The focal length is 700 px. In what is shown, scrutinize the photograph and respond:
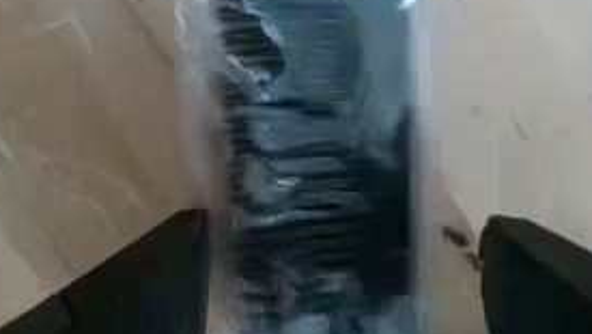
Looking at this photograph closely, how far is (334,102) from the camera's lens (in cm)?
8.7

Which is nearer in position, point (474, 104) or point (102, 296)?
point (102, 296)

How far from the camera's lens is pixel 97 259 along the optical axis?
3.52 inches

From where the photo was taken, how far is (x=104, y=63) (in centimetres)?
8.3

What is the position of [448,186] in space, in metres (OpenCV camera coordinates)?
(0.021, 0.002, 0.096)

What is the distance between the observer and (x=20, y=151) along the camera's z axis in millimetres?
84

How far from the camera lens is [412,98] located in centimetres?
9.0

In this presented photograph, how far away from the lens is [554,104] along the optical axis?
9.9 centimetres

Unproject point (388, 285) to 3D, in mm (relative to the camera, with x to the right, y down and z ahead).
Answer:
(12, 15, 94)

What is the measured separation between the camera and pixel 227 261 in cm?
9.1

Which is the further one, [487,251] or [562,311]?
[487,251]

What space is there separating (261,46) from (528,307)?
0.154ft

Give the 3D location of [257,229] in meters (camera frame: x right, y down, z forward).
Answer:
(-0.005, 0.008, 0.090)

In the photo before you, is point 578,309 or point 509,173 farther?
point 509,173

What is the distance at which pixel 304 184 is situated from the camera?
3.49 inches

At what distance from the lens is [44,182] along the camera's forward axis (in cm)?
8.6

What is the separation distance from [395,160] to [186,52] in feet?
0.098

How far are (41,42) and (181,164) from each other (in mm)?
22
